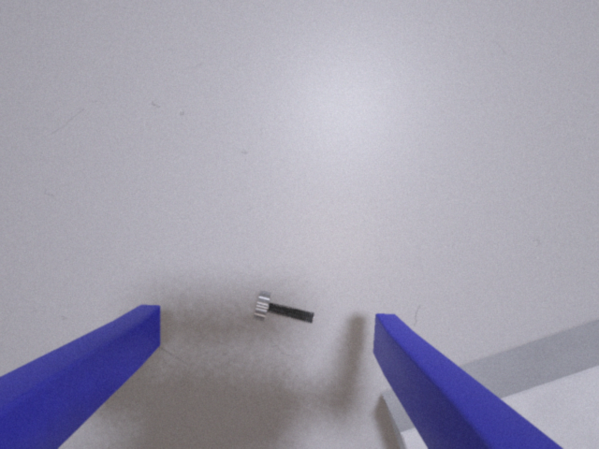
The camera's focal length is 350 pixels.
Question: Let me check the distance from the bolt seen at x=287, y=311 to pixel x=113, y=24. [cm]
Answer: Approx. 16.5cm.

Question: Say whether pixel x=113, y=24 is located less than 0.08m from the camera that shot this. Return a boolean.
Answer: False

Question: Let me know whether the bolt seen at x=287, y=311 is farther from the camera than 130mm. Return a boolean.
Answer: True

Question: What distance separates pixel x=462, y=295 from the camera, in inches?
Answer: Approx. 7.3in.

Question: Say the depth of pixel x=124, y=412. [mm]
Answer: Approx. 187mm.

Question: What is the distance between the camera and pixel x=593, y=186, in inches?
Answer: Approx. 7.2in.

